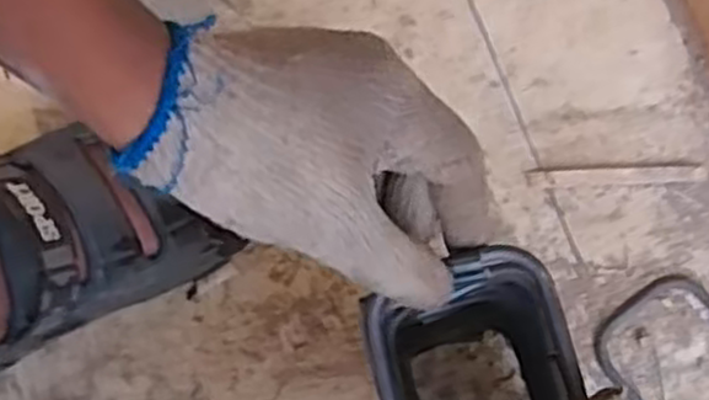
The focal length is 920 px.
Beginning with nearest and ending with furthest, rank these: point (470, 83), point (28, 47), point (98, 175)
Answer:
point (28, 47) → point (98, 175) → point (470, 83)

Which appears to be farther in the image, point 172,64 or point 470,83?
point 470,83

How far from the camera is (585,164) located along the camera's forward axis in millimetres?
590

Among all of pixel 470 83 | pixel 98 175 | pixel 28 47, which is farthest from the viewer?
pixel 470 83

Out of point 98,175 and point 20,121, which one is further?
point 20,121

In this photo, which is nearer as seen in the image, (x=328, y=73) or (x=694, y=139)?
(x=328, y=73)

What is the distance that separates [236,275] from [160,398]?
8.8 centimetres

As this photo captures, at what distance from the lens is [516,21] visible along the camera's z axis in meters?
0.625

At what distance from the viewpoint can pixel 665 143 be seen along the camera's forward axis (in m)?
0.591

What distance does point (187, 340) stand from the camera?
578 mm

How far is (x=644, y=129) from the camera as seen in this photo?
59.5cm

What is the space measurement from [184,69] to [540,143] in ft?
1.084

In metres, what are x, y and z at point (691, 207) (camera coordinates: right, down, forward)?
(0.217, 0.004, 0.578)

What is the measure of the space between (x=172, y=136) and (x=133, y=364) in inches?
11.56

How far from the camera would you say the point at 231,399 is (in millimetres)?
567

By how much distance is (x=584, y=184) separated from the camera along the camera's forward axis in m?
0.587

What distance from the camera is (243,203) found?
1.081 ft

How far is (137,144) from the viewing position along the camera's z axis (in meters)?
0.322

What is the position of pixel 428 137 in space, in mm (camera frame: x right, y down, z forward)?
(28, -23, 347)

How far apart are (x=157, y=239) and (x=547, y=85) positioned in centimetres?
27.0

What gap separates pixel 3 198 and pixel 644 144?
1.276 ft

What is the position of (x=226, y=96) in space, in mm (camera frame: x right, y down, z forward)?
(-44, -35, 323)

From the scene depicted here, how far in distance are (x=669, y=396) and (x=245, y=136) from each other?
35.4cm
